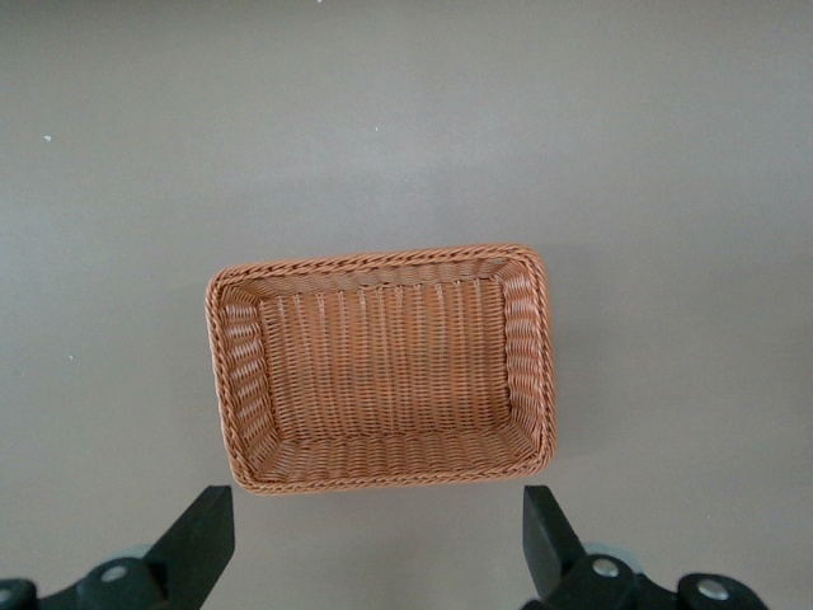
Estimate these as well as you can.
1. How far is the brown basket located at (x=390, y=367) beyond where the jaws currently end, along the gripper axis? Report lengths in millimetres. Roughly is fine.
The forward distance from the fingertips along the gripper's axis to the brown basket located at (x=390, y=367) is 395 mm.
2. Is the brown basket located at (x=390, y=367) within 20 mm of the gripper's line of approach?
no
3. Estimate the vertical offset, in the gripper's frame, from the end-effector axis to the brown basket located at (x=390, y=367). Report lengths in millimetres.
For the arm to point straight at the brown basket located at (x=390, y=367), its up/down shift in gripper coordinates is 38 mm down.
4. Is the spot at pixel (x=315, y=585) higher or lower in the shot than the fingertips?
In the shot, the spot at pixel (x=315, y=585) appears lower than the fingertips.
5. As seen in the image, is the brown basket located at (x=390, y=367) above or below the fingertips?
The brown basket located at (x=390, y=367) appears above the fingertips in the image.
